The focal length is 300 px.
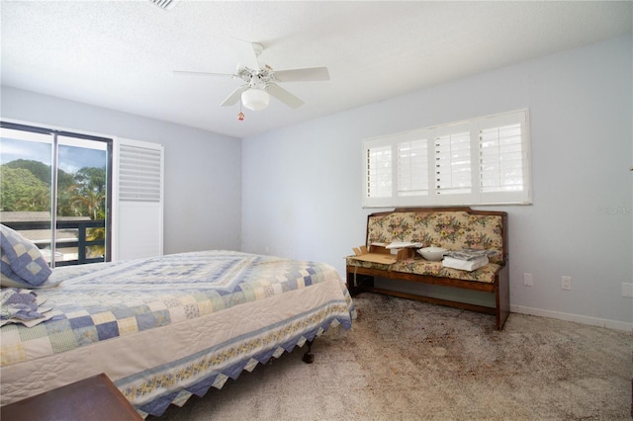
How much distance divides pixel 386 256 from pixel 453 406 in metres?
1.68

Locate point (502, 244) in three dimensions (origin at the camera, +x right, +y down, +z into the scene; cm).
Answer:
(173, 32, 275)

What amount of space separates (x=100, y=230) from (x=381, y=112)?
4.07 metres

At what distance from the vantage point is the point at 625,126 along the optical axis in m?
2.39

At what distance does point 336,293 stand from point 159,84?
9.65 feet

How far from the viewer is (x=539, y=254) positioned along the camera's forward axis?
2.74 meters

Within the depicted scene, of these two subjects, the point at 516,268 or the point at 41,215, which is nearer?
the point at 516,268

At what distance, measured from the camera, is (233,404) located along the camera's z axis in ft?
4.86

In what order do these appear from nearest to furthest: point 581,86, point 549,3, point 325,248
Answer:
point 549,3
point 581,86
point 325,248

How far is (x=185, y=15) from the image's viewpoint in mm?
2146

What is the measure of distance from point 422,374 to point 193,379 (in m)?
1.28

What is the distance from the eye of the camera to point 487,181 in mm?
2998

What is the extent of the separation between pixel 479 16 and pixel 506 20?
0.23 meters

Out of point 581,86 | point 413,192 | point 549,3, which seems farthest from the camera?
point 413,192

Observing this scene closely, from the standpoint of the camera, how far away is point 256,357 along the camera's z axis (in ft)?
5.00

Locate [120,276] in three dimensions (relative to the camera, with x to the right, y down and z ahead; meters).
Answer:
(-1.14, 0.38, 1.73)

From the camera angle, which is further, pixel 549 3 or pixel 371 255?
pixel 371 255

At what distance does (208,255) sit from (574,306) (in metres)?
3.18

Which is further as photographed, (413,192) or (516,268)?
(413,192)

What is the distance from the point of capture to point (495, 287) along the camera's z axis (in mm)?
2338

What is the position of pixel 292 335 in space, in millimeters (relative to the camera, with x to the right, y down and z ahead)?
(-140, 723, 1717)

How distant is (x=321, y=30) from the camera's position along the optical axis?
7.64ft

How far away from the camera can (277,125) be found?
4.76 m
